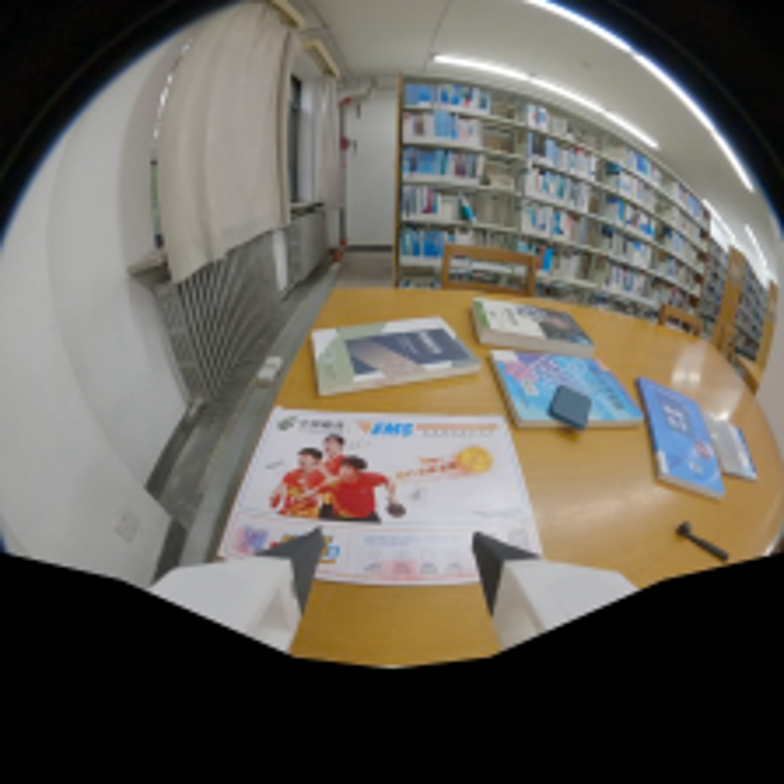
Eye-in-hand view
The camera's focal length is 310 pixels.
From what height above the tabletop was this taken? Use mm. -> 276 mm
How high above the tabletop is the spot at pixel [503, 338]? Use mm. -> 18 mm
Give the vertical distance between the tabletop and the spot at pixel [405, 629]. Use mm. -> 0 mm
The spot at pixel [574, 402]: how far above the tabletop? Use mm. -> 21 mm
